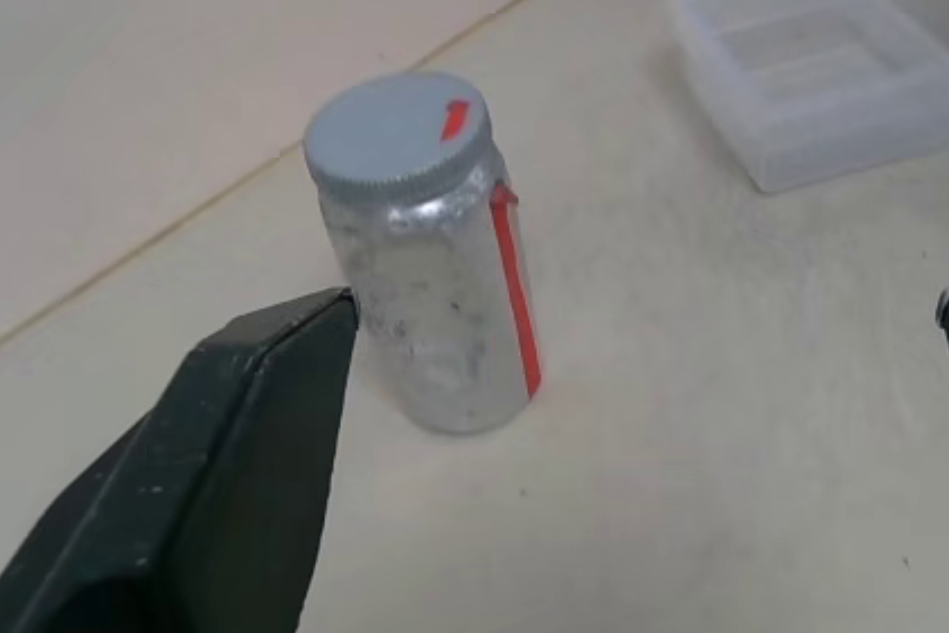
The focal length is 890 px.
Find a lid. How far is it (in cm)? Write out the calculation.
Location: (400, 136)
Edges: (308, 156), (487, 120)
Size in the image = sqrt((487 - 308)^2 + (156 - 120)^2) = 183 px
Actual size ≈ 4.6 cm
Distance = focal length * actual size / size in the image = 890 * 4.6 / 183 = 22.4 cm
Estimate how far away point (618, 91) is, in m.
0.402
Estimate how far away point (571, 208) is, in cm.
35.3
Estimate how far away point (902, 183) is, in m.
0.344
